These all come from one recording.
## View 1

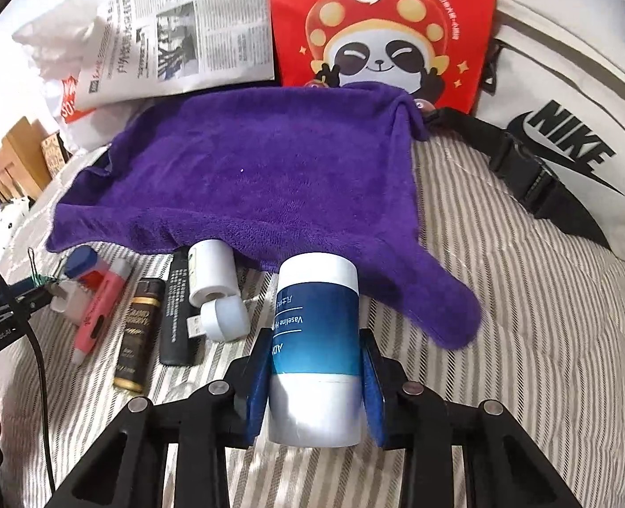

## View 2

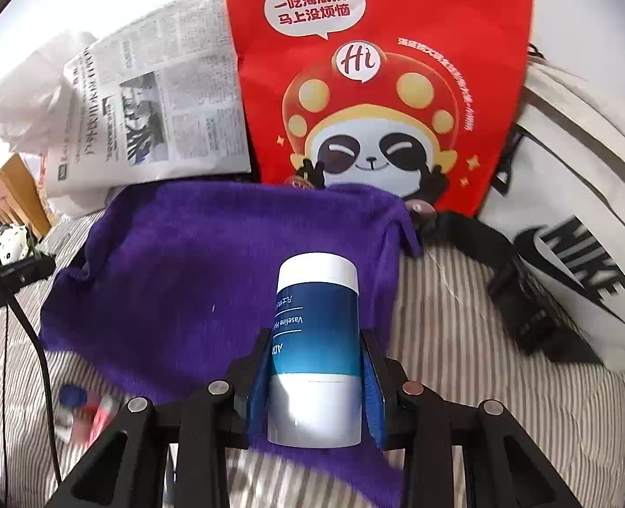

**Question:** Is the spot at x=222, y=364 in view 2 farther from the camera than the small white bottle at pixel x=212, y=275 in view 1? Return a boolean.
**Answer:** true

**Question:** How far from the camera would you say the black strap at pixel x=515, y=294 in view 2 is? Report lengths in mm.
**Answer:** 173 mm

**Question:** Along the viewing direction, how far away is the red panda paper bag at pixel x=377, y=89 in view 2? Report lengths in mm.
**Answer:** 176 mm

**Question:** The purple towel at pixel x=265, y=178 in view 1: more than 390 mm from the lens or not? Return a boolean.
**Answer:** false

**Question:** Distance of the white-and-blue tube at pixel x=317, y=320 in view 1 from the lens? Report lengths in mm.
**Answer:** 96 mm

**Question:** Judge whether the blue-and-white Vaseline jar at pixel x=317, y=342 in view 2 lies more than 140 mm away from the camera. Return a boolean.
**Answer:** false

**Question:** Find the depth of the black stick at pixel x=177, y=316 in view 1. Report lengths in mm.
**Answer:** 143 mm

